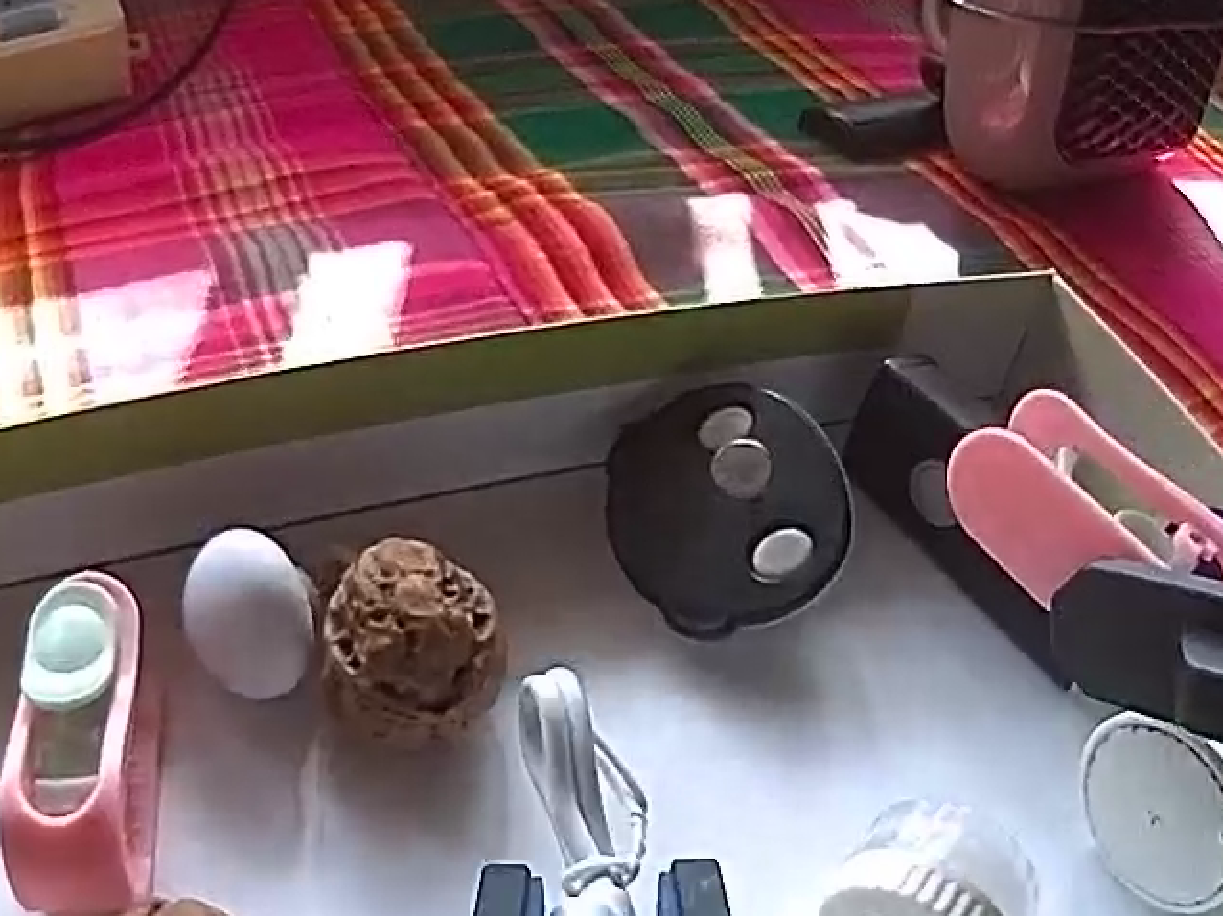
Which way in the image should the pink clip be dragged so it ends up nearer the round black fob, right or left?
right

If the photo were rotated 360 degrees, which side would the green-and-white spool end up on, right or left?
right

If this photo were rotated 90 degrees counterclockwise, would the round black fob be below or above the pink clip?
above

If the items were listed from top to bottom as they appear in the image, would the green-and-white spool come before the round black fob?
no

With a dark bar growing down from the image's top, would the pink clip stay uncovered longer than the round black fob?
yes

